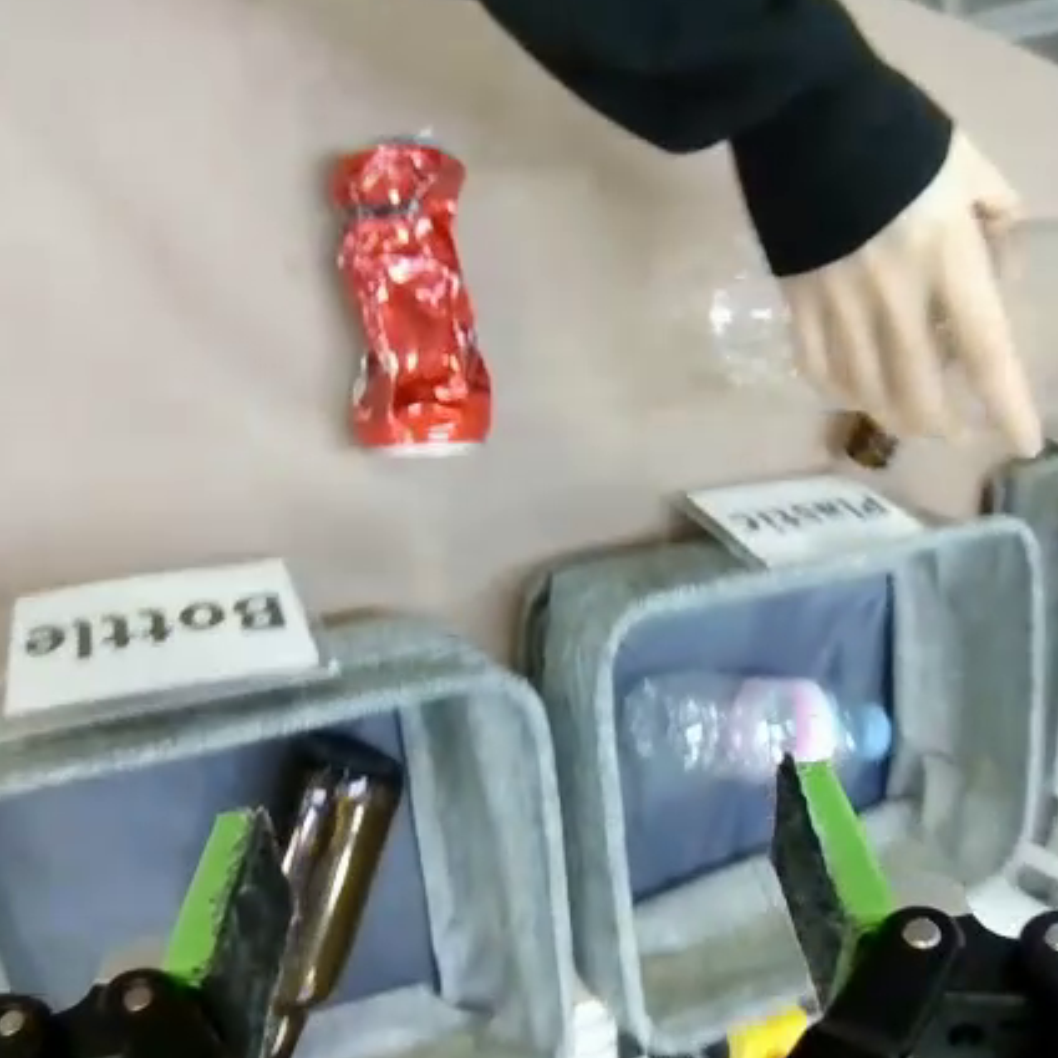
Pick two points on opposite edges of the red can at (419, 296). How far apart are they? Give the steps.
True size ≈ 4.3 cm
Opposite edges: (355, 303), (466, 292)
Size in the image = √((466 − 355)² + (303 − 292)²) = 112 px
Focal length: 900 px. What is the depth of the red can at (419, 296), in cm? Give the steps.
Distance = focal length × true size / size in the image = 900 × 4.3 / 112 = 34.6 cm
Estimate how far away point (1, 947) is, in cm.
33.6
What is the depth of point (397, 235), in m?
0.33
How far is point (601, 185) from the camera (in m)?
0.40
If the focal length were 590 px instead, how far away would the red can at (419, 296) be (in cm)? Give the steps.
Distance = focal length × true size / size in the image = 590 × 4.3 / 112 = 22.7 cm
